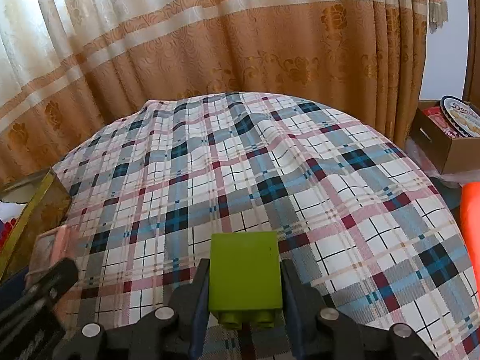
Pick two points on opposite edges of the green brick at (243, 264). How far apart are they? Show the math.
Actual size ≈ 4.3 cm
Opposite edges: (242, 231), (246, 323)
Size in the image = √((246 − 242)² + (323 − 231)²) = 92 px
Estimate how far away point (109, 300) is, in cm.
15.7
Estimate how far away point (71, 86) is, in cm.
45.6
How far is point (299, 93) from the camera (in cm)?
62.2
